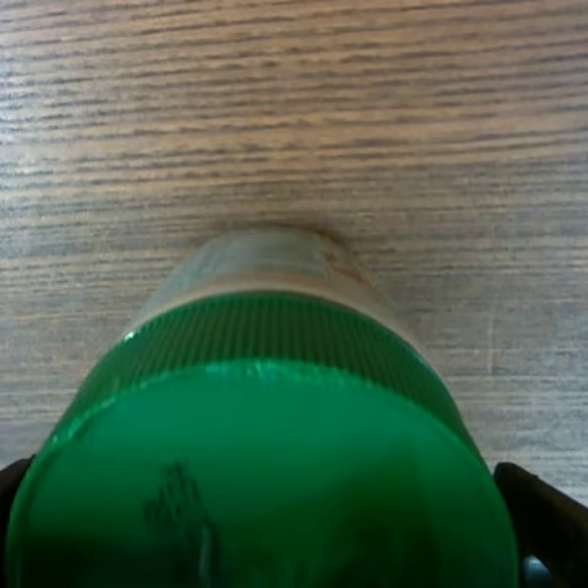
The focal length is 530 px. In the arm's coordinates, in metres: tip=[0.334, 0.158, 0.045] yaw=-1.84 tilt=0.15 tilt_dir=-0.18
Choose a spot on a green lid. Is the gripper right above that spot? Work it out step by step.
Green lid: pixel (257, 458)
Going straight down, the gripper lands at: (269, 360)
Gap right in the image ~ -0.001 m
Gap up in the image ~ 0.025 m (as if seen from straight overhead; perspective puts the point's pixel below the landing spot)
Image right, in the arm's axes = (cos(yaw), sin(yaw)) = (cos(-1.84), sin(-1.84)) = (-0.266, -0.964)
Image up, in the arm's axes = (-sin(yaw), cos(yaw)) = (0.964, -0.266)
Move = gap right * image right + gap up * image up = -0.001 * (-0.266, -0.964) + 0.025 * (0.964, -0.266) = (0.024, -0.006) m
New position = tip + move = (0.334, 0.158) + (0.024, -0.006) = (0.358, 0.152) m
Length of the move = sqrt(0.024**2 + (-0.006)**2) = 0.025 m
Lined up (within 0.02 m)? 0.025 >= 0.02, so no
